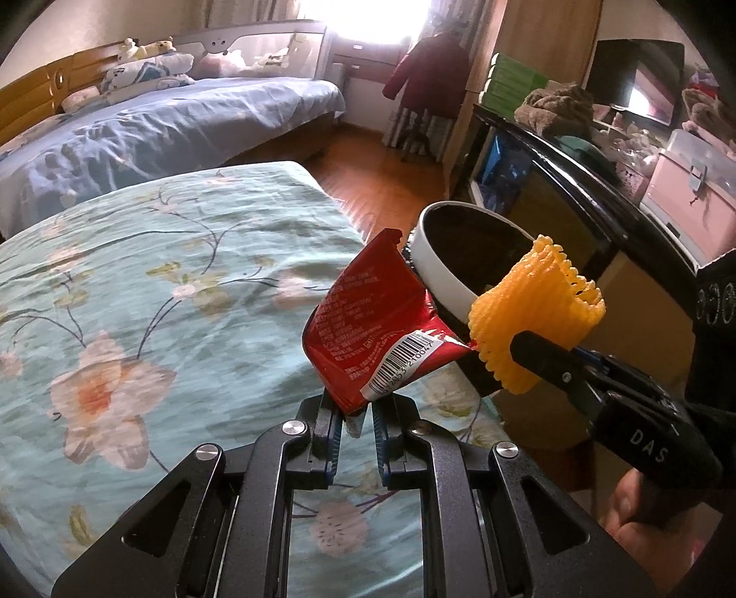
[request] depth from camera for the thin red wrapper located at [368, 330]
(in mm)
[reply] 101 millimeters
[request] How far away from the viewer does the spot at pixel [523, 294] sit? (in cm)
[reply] 12.9 centimeters
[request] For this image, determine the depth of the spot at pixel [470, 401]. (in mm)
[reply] 184 millimeters
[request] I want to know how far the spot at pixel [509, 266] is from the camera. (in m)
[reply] 0.352 meters
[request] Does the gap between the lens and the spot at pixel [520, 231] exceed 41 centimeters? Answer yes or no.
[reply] No
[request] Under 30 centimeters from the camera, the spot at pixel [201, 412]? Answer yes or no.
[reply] Yes
